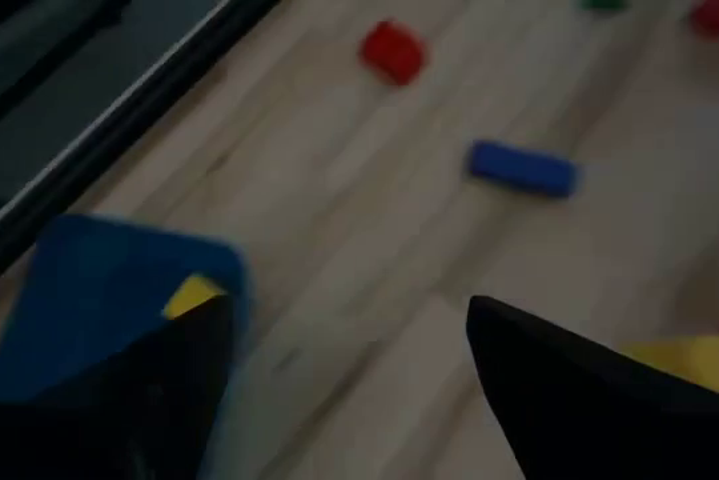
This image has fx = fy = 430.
(1) Cropping slivers off the image's upper edge, which object is lost sooner, the blue block at (530, 171) or the red block at (390, 48)?
Solution: the red block
(2) In top-left-origin pixel coordinates, would checking whether the y of the blue block at (530, 171) is below the y of the red block at (390, 48) numerically return true?
Solution: no
(3) Which edge should a side-to-side scan start from, right or left, if the red block at (390, 48) is meant to come ahead of the blue block at (530, 171)?
Solution: left
(4) An arrow drawn on the photo from the red block at (390, 48) to the yellow block at (196, 291) points which way horizontally, left or right?
Solution: left
(5) Suppose the blue block at (530, 171) gets nudged to the right in the picture; would it end up more centred?
Solution: no
